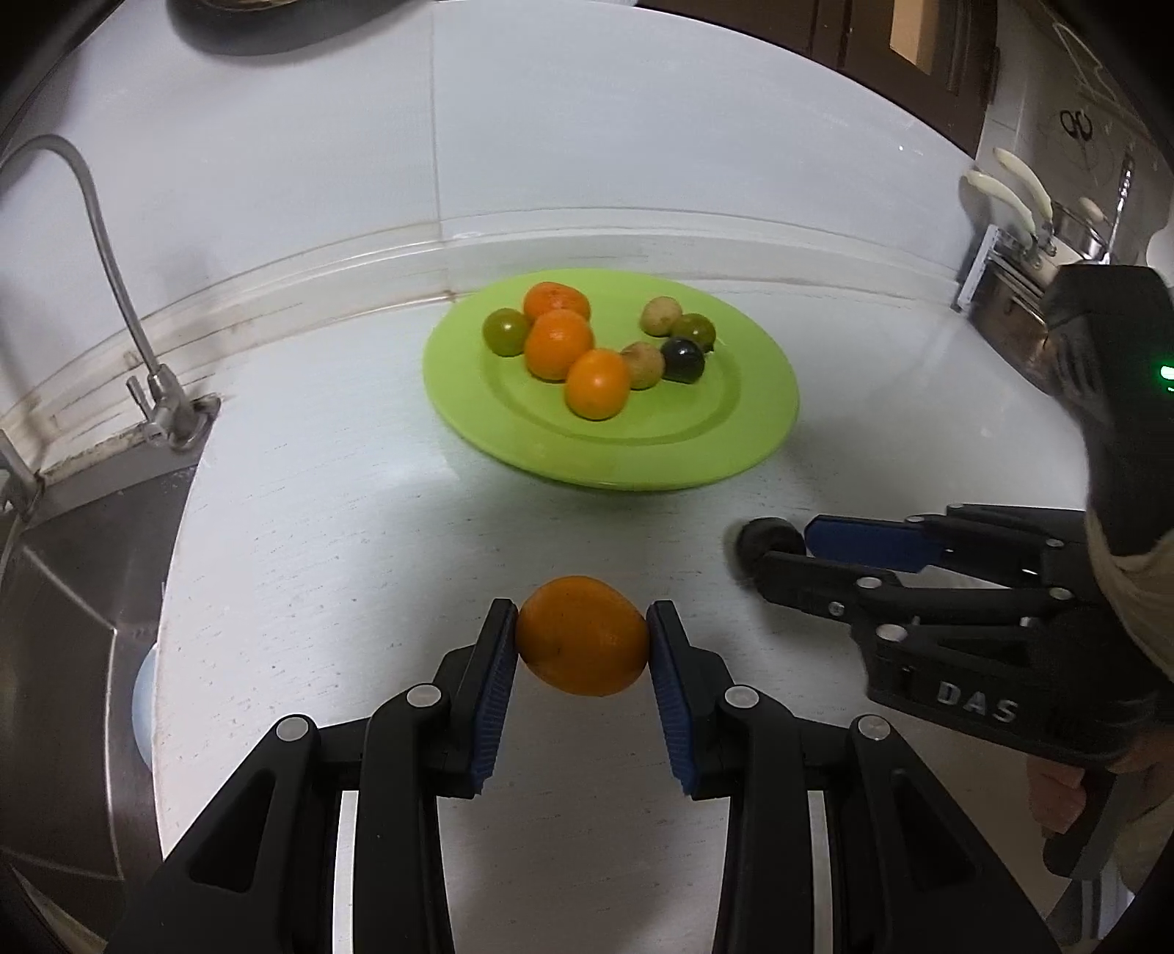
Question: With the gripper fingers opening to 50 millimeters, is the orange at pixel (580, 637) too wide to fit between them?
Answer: no

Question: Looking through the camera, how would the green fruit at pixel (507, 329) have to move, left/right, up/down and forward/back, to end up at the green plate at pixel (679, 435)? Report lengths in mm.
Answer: right: 92 millimeters, down: 65 millimeters, back: 23 millimeters

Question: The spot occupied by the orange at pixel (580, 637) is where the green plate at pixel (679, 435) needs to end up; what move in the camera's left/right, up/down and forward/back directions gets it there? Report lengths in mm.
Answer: left: 49 millimeters, down: 64 millimeters, back: 120 millimeters

